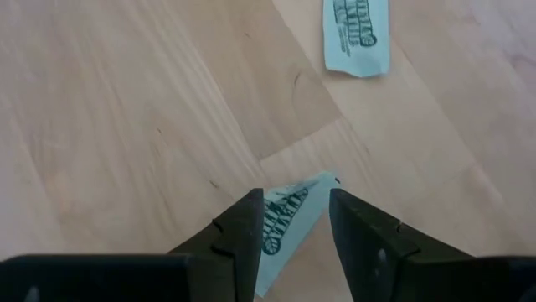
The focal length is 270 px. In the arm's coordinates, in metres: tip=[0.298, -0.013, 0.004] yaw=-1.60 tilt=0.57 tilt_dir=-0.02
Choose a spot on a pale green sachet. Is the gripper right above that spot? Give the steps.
Pale green sachet: at (285, 216)
Spot straight below the gripper: (291, 201)
Error right in the image ≈ -0.003 m
Error up in the image ≈ -0.006 m
Image right, in the arm's axes = (cos(yaw), sin(yaw)) = (cos(-1.60), sin(-1.60)) = (-0.029, -1.000)
Image up, in the arm's axes = (-sin(yaw), cos(yaw)) = (1.000, -0.029)
Move = error right * image right + error up * image up = -0.003 * (-0.029, -1.000) + (-0.006) * (1.000, -0.029) = (-0.006, 0.003) m
Target = tip + move = (0.298, -0.013) + (-0.006, 0.003) = (0.292, -0.010) m
Length of the move = sqrt((-0.006)^2 + 0.003^2) = 0.007 m
Lined up (within 0.02 m)? 0.007 < 0.02, so yes
